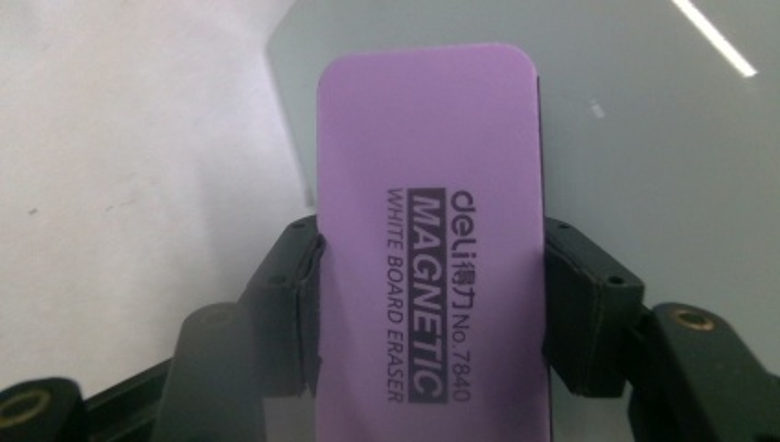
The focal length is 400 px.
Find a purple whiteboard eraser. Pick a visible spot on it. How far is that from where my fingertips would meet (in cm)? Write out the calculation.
Where the fingertips would meet: pixel (420, 244), depth ~ 11.2 cm
Purple whiteboard eraser: pixel (435, 369), depth ~ 8.4 cm
Forward = object depth - fingertip depth = 8.4 - 11.2 = -2.8 cm
Right of the fingertips ~ 0.1 cm
Down from the fingertips ~ 2.5 cm
Total distance = sqrt(forward**2 + right**2 + down**2) = sqrt((-2.8)**2 + 0.1**2 + 2.5**2) = 3.8 cm
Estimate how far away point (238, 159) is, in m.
0.164
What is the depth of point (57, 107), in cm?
14.5
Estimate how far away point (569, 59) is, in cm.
11.3
